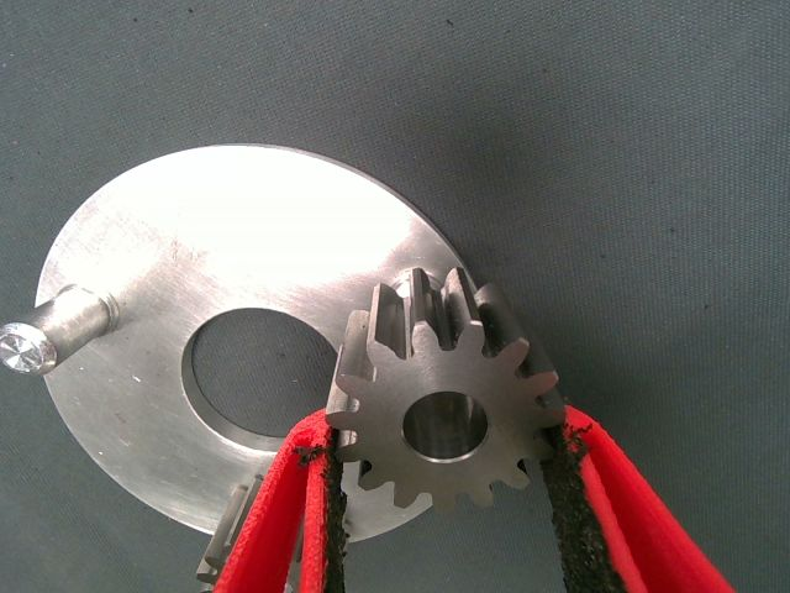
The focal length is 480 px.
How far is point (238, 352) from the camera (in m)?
0.143
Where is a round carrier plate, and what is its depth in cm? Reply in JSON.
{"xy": [233, 297], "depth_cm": 12.9}
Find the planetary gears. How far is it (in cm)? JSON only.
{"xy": [444, 415], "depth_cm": 9.0}
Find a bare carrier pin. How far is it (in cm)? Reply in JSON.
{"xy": [56, 331], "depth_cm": 11.3}
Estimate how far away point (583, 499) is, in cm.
7.2
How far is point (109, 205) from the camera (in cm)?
12.1
